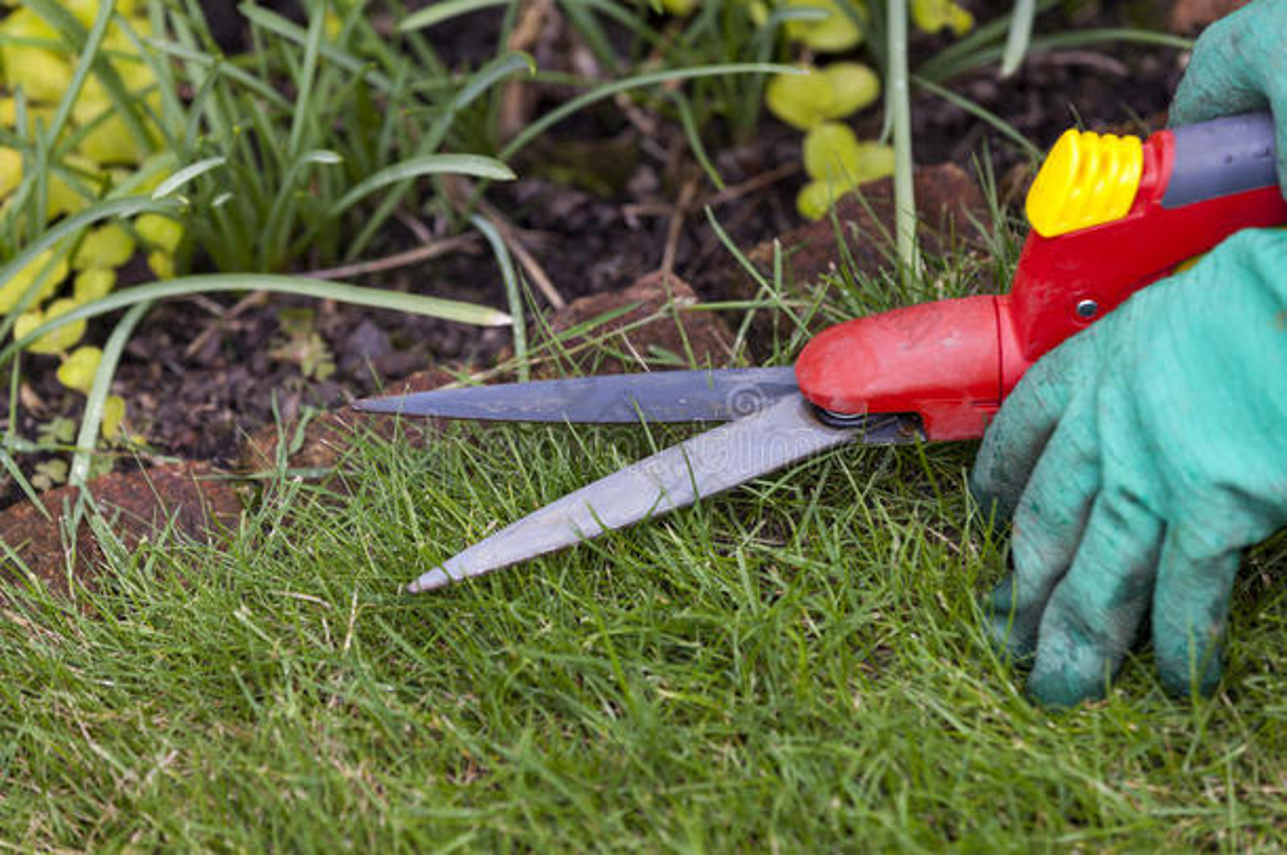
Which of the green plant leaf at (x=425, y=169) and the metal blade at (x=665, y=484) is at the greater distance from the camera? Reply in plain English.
I think the green plant leaf.
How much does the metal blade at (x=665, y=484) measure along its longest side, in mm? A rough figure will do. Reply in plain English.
149 millimetres, roughly.
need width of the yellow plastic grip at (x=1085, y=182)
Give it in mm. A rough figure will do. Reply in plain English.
Just about 24 millimetres.
